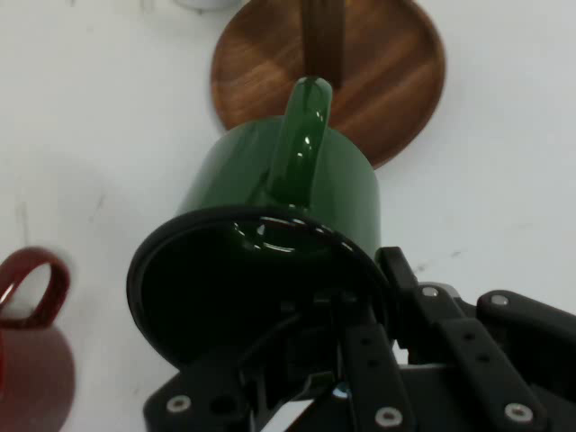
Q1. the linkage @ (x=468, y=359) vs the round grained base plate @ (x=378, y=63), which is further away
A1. In this photo, of the linkage @ (x=468, y=359) and the round grained base plate @ (x=378, y=63), the more distant one is the round grained base plate.

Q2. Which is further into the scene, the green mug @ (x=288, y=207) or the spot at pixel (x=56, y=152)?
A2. For the green mug @ (x=288, y=207) versus the spot at pixel (x=56, y=152), the deeper object is the spot at pixel (x=56, y=152).

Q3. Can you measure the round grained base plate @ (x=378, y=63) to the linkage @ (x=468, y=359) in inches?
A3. The straight-line distance between the round grained base plate @ (x=378, y=63) and the linkage @ (x=468, y=359) is 10.3 inches.

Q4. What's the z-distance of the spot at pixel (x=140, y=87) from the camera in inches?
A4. From the viewpoint of this photo, the spot at pixel (x=140, y=87) is 14.0 inches away.

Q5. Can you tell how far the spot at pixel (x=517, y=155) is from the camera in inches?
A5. Along the camera's viewing axis, the spot at pixel (x=517, y=155) is 12.7 inches out.

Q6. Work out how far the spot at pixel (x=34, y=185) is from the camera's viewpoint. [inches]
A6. The spot at pixel (x=34, y=185) sits 13.2 inches from the camera.

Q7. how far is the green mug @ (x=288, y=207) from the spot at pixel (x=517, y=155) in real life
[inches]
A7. The estimated distance from the green mug @ (x=288, y=207) to the spot at pixel (x=517, y=155) is 8.6 inches.

